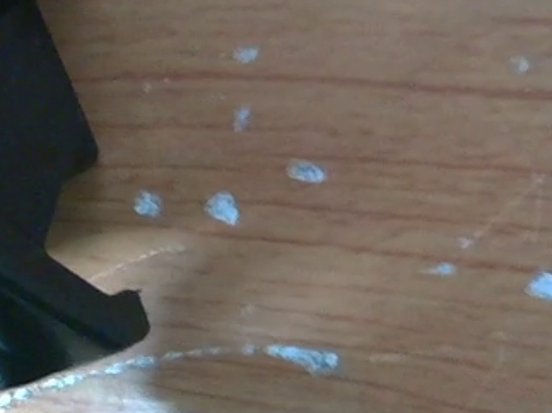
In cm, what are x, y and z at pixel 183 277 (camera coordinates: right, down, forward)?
(-1.4, 1.1, 10.1)

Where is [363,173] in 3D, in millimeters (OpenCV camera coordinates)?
(12, -4, 93)

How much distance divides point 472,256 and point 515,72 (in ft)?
0.078

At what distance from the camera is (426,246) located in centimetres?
9.2

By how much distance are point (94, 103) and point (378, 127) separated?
4.3cm

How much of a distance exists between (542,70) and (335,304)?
1.58 inches

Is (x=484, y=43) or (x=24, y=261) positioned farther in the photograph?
(x=484, y=43)

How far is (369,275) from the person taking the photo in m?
0.094

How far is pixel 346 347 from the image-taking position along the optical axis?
0.315 ft

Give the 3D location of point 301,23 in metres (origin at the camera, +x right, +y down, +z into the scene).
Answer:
(0.003, -0.025, 0.092)

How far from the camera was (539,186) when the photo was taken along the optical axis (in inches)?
3.43

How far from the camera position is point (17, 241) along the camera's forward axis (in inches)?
2.44

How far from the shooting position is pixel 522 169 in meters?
0.087

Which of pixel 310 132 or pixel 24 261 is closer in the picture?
pixel 24 261

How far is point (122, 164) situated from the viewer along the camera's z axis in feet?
0.334

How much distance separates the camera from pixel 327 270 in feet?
0.313

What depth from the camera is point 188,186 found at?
0.099 m

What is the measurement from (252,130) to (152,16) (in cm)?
2.2

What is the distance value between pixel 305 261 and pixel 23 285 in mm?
45

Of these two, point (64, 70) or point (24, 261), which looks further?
point (64, 70)
